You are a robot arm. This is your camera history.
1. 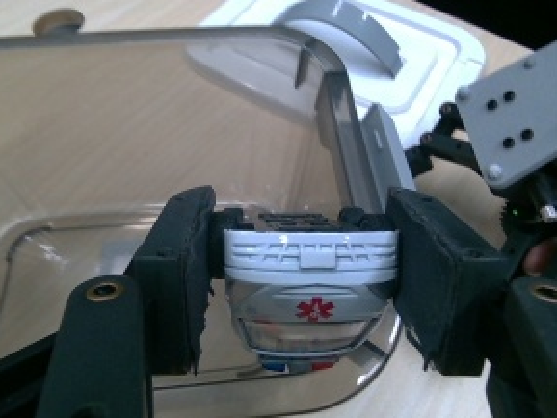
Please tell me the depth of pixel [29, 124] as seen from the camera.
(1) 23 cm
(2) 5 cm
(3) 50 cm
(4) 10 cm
1
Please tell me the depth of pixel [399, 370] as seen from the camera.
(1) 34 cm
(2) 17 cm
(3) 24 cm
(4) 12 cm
3
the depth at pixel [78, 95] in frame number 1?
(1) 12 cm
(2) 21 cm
2
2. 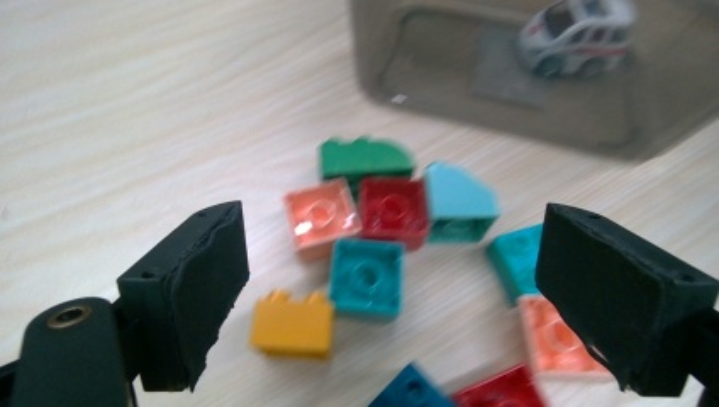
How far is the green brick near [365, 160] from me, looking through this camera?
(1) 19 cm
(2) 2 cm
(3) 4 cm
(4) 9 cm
1
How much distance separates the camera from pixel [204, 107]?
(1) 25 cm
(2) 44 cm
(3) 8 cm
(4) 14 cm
1
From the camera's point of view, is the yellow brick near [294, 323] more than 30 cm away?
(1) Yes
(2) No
2
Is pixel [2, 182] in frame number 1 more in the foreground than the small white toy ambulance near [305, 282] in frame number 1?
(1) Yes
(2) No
2
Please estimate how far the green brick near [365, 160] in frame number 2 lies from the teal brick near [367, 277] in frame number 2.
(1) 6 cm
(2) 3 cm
1
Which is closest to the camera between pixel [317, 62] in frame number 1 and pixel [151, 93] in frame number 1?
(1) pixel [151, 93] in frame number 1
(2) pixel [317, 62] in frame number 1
2
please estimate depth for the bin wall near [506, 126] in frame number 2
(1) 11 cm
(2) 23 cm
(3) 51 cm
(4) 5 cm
2
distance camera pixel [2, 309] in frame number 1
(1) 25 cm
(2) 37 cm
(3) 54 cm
1
